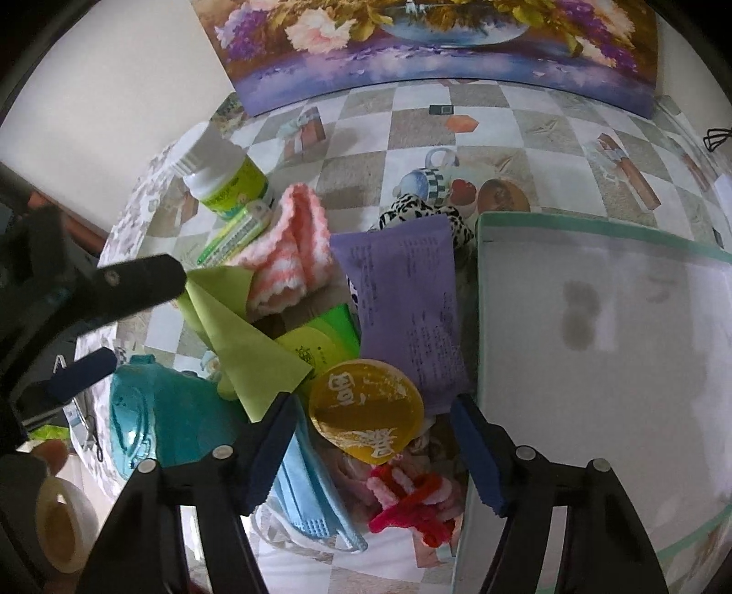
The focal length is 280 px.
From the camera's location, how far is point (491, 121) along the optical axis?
0.198m

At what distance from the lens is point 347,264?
0.136 meters

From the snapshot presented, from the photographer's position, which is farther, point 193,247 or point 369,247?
point 193,247

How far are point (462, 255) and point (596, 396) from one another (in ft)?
0.408

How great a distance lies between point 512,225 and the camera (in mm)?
148

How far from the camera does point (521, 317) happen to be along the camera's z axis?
151 millimetres

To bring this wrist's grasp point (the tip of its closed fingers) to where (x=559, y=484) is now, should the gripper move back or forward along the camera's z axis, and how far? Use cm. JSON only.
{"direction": "back", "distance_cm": 7.6}

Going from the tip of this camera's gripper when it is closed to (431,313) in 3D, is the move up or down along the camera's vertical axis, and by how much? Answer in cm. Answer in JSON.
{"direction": "up", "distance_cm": 4.1}

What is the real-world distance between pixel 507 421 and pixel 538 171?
0.623 ft

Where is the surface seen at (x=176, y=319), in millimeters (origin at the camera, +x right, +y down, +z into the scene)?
(-196, -3, 236)

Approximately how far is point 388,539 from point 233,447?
13.0cm

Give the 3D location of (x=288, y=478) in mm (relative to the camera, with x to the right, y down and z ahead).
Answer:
(-41, 78, 122)

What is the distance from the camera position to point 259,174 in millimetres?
213

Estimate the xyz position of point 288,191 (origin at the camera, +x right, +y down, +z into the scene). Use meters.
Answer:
(-0.061, -0.096, 0.186)

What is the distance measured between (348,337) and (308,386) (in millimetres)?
36

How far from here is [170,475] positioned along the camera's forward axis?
0.189 feet

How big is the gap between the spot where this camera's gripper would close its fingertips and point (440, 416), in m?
0.050

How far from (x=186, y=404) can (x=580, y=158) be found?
1.136ft

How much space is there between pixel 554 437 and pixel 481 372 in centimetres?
6.6

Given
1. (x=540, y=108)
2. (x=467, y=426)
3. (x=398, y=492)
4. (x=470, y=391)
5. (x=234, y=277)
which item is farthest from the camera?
(x=540, y=108)

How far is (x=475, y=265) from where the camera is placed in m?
0.169

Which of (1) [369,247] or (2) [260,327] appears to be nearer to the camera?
(1) [369,247]

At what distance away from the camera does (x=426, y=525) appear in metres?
0.107

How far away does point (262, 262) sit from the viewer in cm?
17.7

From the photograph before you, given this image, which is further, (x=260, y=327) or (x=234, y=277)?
(x=260, y=327)

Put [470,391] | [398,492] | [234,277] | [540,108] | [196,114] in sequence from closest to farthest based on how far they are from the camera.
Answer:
[398,492]
[470,391]
[234,277]
[540,108]
[196,114]

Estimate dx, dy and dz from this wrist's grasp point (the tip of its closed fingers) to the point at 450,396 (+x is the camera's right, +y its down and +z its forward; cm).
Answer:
(3.9, 0.1, 0.6)
